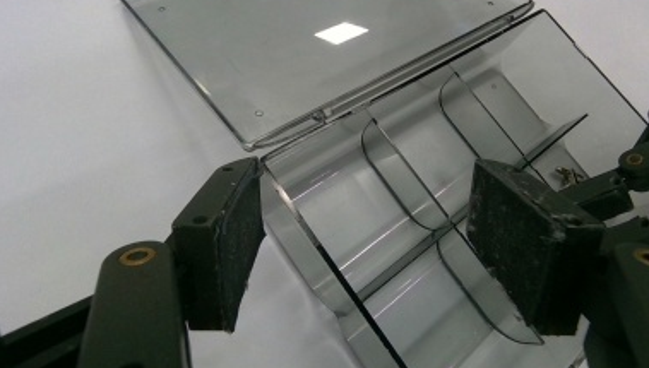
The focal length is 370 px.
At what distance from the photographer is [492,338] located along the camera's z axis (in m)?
0.170

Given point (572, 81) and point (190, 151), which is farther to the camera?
point (572, 81)

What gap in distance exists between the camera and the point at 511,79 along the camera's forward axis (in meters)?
0.232

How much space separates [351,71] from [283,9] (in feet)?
0.176

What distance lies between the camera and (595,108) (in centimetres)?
19.9

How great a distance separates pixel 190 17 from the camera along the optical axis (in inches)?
7.61

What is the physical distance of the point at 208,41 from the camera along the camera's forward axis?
19.1 cm

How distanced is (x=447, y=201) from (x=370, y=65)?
0.285 ft

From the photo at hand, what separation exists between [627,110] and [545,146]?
41mm

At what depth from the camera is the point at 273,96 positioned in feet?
0.619

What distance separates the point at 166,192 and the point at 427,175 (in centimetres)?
12.6

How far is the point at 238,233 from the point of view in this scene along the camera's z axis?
0.083 meters

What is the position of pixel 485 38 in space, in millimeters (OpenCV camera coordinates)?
(79, -72, 180)

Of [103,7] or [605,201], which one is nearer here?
[605,201]

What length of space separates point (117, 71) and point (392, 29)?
0.154 meters

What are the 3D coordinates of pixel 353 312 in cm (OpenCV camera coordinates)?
(1.0, 4.3, 12.5)

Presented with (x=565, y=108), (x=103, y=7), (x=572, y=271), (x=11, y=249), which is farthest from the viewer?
(x=565, y=108)

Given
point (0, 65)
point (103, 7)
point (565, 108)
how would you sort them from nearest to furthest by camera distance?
1. point (0, 65)
2. point (103, 7)
3. point (565, 108)

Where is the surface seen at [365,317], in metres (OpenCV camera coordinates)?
(0.013, 0.042, 0.117)

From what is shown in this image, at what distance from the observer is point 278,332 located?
0.150m

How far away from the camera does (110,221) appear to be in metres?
0.151

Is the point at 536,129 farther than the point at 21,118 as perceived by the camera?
Yes

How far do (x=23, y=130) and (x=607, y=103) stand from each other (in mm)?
279
